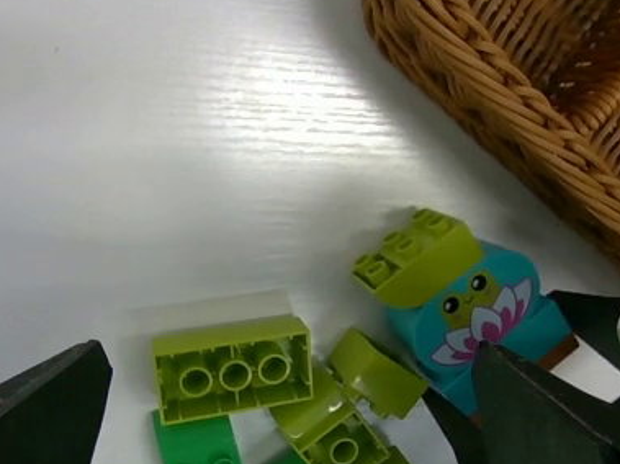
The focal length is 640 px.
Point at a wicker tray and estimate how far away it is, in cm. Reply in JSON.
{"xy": [566, 18], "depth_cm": 27.3}
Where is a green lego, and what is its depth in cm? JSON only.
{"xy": [236, 366], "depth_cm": 26.9}
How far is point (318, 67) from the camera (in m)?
0.257
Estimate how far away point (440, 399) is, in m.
0.278
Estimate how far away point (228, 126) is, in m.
0.254
